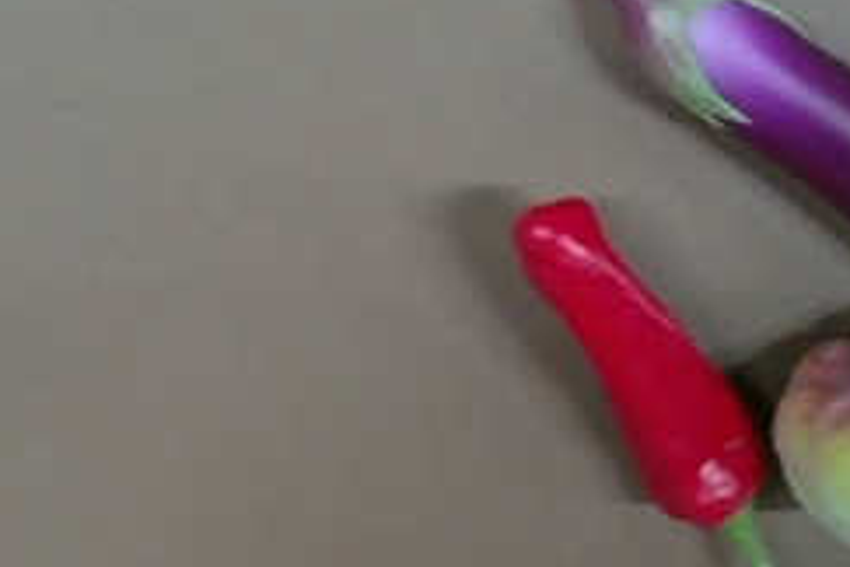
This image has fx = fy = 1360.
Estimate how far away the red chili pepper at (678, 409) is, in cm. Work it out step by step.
Actual size ≈ 3.7 cm
Edges: (627, 438), (728, 381)
Size in pixels = √((728 − 627)² + (438 − 381)²) = 116 px
Distance = focal length × actual size / size in pixels = 1360 × 3.7 / 116 = 43.4 cm
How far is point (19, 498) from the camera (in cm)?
47.5
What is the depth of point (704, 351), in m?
0.47
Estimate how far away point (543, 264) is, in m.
0.41
